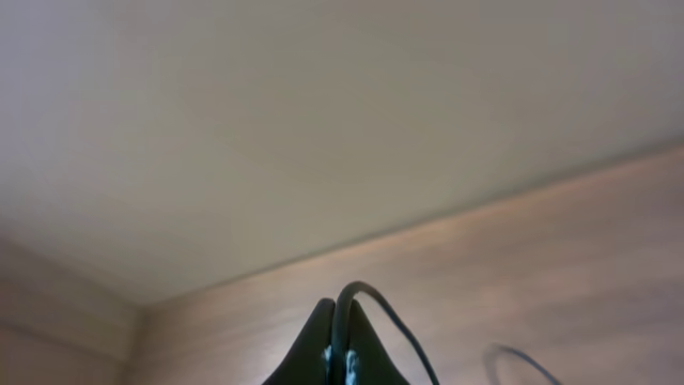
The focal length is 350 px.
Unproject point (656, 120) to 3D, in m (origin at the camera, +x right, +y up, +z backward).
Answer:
(0.456, 0.106, -0.497)

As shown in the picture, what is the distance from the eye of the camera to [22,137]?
0.416 metres

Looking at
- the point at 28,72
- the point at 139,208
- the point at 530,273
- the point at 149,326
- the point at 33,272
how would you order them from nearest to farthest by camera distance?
the point at 28,72, the point at 530,273, the point at 139,208, the point at 33,272, the point at 149,326

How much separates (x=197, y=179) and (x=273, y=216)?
0.133 m

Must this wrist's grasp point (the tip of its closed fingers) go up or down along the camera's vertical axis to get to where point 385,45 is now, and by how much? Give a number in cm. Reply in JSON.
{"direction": "up", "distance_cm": 19.7}

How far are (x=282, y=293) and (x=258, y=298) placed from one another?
5.3cm

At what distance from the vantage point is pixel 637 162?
517mm

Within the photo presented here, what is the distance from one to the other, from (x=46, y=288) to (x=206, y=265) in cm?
26.0

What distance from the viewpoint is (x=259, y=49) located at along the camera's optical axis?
37.1 cm

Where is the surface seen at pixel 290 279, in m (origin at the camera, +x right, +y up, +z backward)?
(-0.098, -0.160, -0.646)

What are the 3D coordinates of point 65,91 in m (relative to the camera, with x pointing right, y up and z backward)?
(-0.307, 0.113, -0.380)

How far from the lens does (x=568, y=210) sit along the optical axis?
1.692 feet

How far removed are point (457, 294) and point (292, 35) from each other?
0.411m

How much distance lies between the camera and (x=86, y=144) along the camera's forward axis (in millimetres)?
432

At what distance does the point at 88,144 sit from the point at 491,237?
1.893 feet

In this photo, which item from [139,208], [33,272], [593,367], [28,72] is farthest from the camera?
[33,272]

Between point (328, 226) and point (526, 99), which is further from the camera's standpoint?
point (328, 226)

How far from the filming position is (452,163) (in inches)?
20.50

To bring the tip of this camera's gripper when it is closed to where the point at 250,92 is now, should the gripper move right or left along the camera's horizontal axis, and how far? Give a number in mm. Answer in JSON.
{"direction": "left", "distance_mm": 107}

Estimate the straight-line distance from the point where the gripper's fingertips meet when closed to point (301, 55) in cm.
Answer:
34.2

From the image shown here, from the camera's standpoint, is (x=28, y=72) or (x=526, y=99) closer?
(x=28, y=72)

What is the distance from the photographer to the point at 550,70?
0.423m

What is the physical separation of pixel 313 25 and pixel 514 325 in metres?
0.442

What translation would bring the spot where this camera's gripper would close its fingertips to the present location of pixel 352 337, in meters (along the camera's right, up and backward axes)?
(0.003, 0.005, 0.026)

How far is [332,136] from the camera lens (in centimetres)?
46.3

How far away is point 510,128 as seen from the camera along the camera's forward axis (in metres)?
0.484
